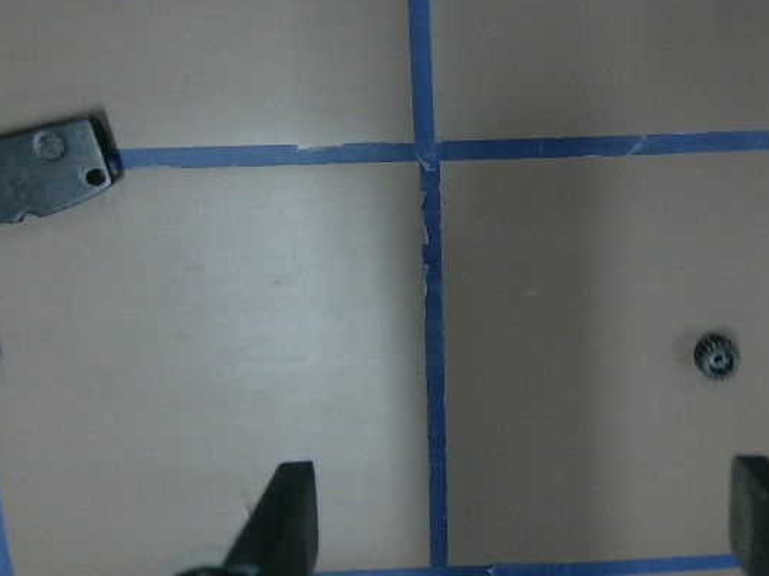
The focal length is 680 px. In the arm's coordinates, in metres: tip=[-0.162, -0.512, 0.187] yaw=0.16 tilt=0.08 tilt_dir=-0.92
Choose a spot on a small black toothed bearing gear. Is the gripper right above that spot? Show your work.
Small black toothed bearing gear: pixel (717, 355)
Spot straight below the gripper: (478, 272)
Offset right in the image: about 0.125 m
Offset up in the image: about -0.049 m
Image right, in the arm's axes = (cos(yaw), sin(yaw)) = (cos(0.16), sin(0.16)) = (0.987, 0.159)
Image up, in the arm's axes = (-sin(yaw), cos(yaw)) = (-0.159, 0.987)
Move = offset right * image right + offset up * image up = 0.125 * (0.987, 0.159) + (-0.049) * (-0.159, 0.987) = (0.131, -0.028) m
Target = tip + move = (-0.162, -0.512) + (0.131, -0.028) = (-0.031, -0.540) m
Distance to move = sqrt(0.131^2 + (-0.028)^2) = 0.134 m
Lined up (within 0.02 m)? 0.134 >= 0.02, so no
